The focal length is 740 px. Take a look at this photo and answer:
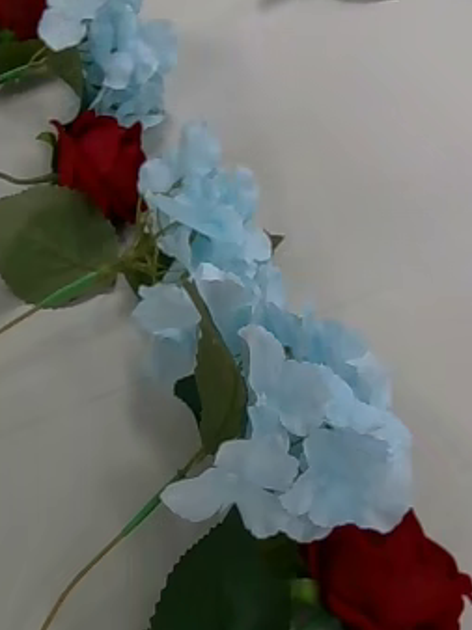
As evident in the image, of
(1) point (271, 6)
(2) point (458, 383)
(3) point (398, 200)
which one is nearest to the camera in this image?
(2) point (458, 383)

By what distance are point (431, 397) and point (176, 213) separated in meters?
0.190

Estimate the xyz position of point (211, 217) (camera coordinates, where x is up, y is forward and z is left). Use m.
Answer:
(0.057, 0.444, 0.015)

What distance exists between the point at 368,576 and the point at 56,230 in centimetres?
32.7

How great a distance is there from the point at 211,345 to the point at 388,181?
0.891 ft

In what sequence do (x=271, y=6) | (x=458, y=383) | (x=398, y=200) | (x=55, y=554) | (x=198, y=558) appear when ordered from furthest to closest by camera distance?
(x=271, y=6), (x=398, y=200), (x=458, y=383), (x=55, y=554), (x=198, y=558)

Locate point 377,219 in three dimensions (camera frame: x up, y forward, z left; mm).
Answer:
(67, 544, -101)

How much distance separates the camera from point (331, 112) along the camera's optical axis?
24.40 inches

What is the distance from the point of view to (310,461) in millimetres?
322

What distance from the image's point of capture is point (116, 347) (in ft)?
1.617

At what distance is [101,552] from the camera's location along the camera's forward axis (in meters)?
0.404

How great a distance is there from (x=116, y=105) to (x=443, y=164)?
24.8cm

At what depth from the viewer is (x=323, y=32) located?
2.254ft

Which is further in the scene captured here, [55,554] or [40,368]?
[40,368]

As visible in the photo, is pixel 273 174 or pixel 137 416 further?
pixel 273 174

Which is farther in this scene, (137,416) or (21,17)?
(21,17)

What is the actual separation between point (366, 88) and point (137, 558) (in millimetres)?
429

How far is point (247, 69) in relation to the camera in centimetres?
66.4

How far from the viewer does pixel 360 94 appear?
0.631m

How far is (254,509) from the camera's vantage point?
0.319 metres

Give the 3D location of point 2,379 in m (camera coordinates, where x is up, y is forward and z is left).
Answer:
(-0.043, 0.484, 0.157)

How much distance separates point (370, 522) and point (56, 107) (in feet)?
1.585

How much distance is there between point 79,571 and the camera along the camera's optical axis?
39.8cm
